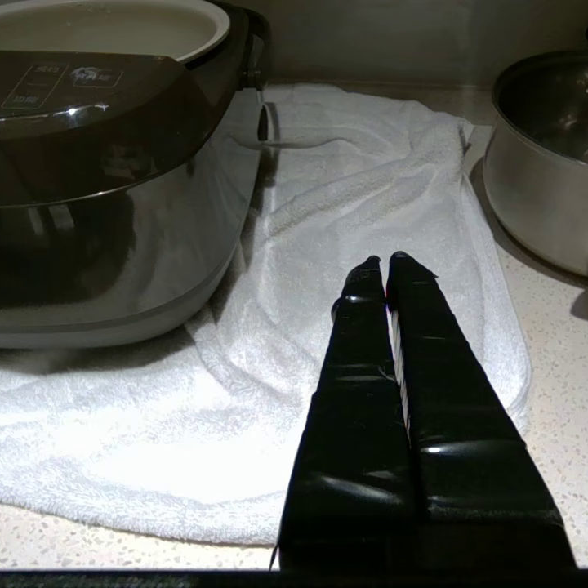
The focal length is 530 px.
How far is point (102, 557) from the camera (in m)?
0.297
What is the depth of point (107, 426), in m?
0.348
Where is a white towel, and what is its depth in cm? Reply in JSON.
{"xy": [135, 438], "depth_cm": 34.3}
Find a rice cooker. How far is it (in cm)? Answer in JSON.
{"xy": [40, 172], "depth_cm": 25.9}
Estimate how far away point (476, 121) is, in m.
0.627
